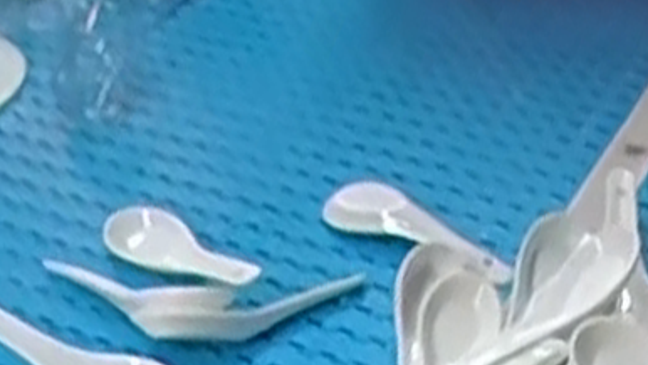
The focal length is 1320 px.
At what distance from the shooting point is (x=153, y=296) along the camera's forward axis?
27.23 inches

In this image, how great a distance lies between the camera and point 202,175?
0.828 metres

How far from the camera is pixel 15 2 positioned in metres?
1.005

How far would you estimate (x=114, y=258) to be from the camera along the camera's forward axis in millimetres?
748

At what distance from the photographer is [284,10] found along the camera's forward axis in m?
0.992

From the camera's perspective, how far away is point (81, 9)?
0.992 metres

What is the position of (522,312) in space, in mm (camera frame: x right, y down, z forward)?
(102, 66, 666)

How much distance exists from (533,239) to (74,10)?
0.442 metres

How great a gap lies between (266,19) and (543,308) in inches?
16.11

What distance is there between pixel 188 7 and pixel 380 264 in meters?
0.352

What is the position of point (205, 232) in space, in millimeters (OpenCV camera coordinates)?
(-69, 30, 777)

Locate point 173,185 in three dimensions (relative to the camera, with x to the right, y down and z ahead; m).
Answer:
(-0.093, 0.002, 0.823)

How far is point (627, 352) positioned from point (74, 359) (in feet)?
0.900

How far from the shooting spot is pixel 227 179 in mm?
822

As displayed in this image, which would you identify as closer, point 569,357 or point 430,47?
point 569,357

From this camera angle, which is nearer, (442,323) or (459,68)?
(442,323)

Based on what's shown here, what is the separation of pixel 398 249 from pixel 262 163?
0.131 metres

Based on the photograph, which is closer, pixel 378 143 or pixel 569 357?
pixel 569 357

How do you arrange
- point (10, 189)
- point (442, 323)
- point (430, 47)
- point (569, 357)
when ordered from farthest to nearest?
point (430, 47) → point (10, 189) → point (442, 323) → point (569, 357)

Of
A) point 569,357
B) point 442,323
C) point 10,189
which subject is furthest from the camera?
point 10,189

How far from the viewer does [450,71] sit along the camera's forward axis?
0.904 metres

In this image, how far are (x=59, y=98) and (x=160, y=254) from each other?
0.210 metres

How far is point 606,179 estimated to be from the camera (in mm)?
724
